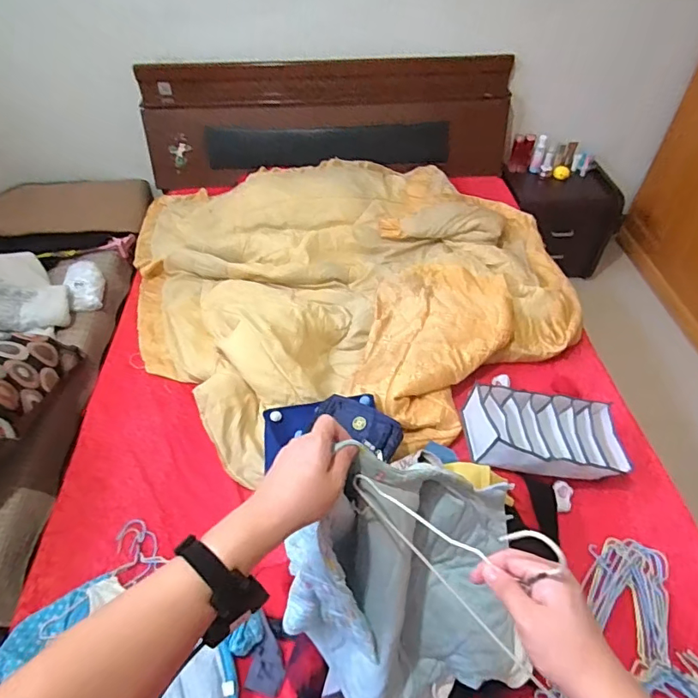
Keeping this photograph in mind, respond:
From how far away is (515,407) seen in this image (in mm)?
1192

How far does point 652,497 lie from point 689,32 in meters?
1.958

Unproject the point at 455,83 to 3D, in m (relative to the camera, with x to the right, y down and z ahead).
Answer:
(0.499, -1.239, 2.260)

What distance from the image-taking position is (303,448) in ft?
1.704

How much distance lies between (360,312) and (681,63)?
186.1 centimetres

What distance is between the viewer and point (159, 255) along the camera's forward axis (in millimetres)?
1877

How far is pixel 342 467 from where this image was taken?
1.771ft

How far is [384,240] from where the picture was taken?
6.243 feet

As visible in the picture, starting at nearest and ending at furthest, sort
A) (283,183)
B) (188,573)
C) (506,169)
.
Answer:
(188,573) → (283,183) → (506,169)

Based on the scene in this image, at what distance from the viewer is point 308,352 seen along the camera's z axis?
1.458m

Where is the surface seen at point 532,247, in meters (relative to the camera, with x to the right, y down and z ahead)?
(0.701, -0.389, 1.853)

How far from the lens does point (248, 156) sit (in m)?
2.343

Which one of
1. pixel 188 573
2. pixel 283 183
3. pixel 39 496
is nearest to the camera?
pixel 188 573

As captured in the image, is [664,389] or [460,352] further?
[664,389]

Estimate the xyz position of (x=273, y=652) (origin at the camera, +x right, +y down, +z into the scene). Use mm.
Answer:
(-150, 606, 968)

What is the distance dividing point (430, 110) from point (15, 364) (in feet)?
6.657

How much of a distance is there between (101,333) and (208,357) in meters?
0.545

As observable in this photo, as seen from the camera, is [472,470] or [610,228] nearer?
[472,470]

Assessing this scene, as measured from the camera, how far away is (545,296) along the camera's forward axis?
1.565 metres

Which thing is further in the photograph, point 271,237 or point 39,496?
point 271,237

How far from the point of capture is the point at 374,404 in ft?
4.110

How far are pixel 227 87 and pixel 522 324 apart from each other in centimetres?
167.1

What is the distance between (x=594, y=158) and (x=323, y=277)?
158.2cm
